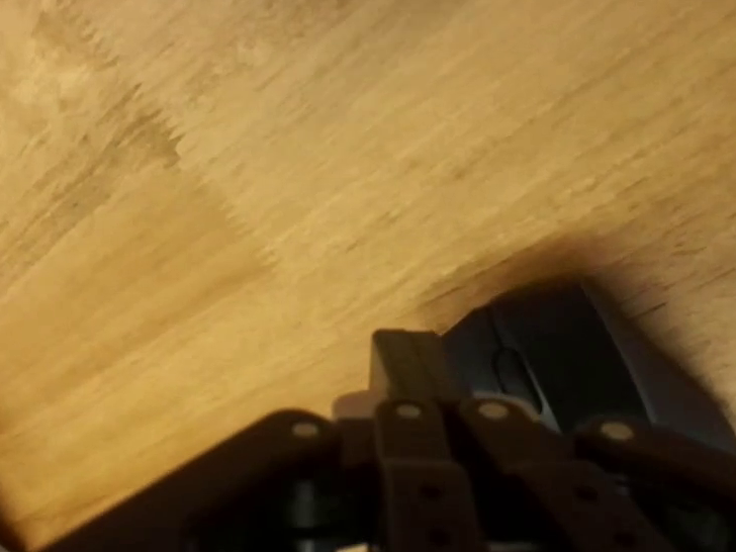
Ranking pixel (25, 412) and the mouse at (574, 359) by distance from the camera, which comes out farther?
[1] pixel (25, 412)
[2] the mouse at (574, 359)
[1]
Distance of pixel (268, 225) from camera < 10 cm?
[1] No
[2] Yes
[1]
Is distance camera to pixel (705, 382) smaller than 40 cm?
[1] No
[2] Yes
[2]
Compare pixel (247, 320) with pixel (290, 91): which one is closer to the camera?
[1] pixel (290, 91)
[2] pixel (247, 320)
[1]
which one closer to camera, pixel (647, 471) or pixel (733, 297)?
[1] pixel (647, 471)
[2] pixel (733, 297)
[1]
